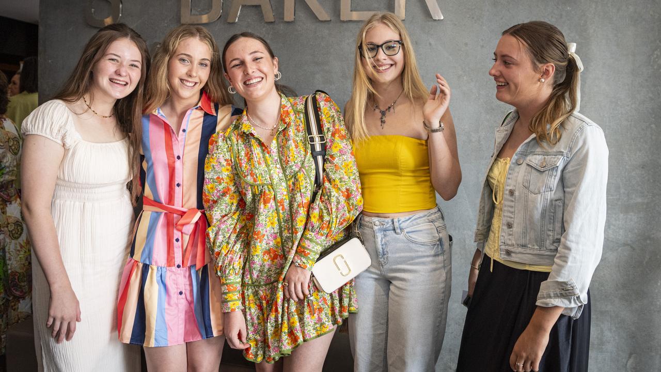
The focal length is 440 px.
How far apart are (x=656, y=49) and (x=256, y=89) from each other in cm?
230

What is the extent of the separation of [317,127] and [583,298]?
4.03 feet

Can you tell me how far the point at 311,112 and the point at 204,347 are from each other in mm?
1230

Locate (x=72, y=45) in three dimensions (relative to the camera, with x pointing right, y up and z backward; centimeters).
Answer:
(-188, 102, -323)

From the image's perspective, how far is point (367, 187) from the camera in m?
2.07

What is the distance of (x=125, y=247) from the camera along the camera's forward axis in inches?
86.0

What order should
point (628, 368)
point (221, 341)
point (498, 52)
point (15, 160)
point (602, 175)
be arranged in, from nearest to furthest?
point (602, 175)
point (498, 52)
point (221, 341)
point (628, 368)
point (15, 160)

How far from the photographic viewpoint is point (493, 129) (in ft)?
9.08

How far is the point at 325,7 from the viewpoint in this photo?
2.82 metres

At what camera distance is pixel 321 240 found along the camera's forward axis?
194 centimetres

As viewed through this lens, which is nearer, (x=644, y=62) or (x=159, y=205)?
(x=159, y=205)

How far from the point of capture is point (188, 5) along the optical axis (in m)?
2.98

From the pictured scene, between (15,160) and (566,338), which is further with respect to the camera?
(15,160)

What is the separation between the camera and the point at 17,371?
112 inches

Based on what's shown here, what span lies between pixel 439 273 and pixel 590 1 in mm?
1888

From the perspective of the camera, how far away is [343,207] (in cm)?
193

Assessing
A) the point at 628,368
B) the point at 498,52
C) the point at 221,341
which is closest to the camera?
the point at 498,52

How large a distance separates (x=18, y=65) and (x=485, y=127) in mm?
8698

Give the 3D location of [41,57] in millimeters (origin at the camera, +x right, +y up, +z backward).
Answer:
(-2131, 947, -3268)

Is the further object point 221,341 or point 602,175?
point 221,341

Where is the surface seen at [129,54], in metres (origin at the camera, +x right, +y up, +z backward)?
(-0.96, 0.63, -2.11)

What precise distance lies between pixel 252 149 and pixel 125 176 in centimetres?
66

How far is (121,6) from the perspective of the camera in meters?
3.12
